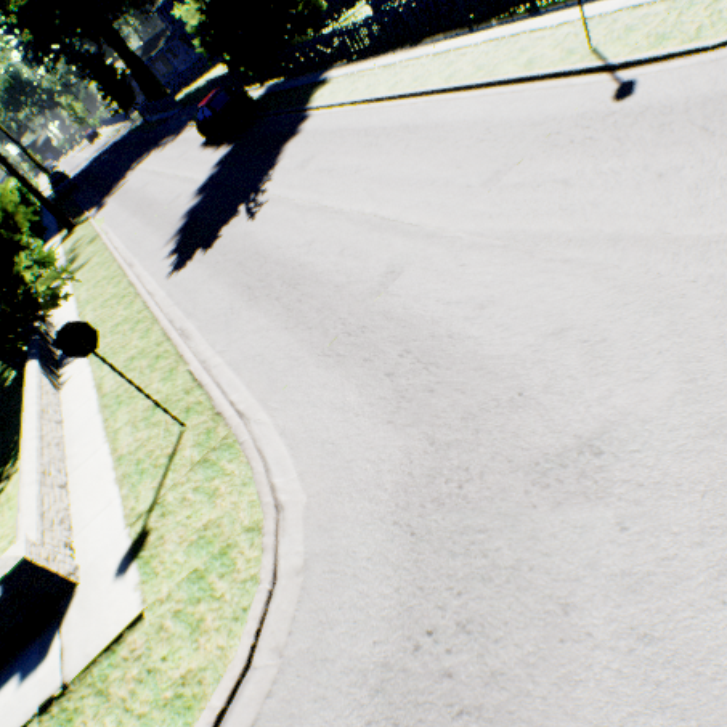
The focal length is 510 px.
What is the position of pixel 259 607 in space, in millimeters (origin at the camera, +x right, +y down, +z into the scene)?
(-1031, 2405, 5135)

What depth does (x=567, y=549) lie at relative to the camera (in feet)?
13.4

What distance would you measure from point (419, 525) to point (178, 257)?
12.7m

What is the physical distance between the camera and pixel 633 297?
17.7 ft

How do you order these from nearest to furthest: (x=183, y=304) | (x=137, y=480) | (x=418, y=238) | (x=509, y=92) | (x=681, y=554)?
(x=681, y=554), (x=137, y=480), (x=418, y=238), (x=509, y=92), (x=183, y=304)

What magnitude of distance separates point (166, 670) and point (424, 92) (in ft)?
44.2

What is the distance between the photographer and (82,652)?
6.01m

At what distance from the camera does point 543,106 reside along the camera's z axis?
9.43 m

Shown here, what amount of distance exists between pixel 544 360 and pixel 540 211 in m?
2.88

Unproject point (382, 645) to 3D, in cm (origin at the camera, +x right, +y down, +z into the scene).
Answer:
(16, 235, 433)

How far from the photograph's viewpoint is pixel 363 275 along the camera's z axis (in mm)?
8680

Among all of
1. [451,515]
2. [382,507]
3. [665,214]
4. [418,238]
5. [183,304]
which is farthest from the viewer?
[183,304]

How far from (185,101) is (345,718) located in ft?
182

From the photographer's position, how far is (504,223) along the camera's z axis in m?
7.51

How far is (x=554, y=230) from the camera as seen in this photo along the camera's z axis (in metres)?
6.81

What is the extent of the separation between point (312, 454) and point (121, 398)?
569cm

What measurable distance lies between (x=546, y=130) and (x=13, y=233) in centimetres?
1379

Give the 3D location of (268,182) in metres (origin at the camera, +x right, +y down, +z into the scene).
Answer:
(-2.87, -5.52, 15.44)

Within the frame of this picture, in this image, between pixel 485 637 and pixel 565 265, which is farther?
pixel 565 265

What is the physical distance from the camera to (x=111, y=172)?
132ft

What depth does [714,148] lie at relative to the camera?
625 centimetres

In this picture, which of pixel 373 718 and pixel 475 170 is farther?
pixel 475 170

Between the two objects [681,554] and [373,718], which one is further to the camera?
[373,718]
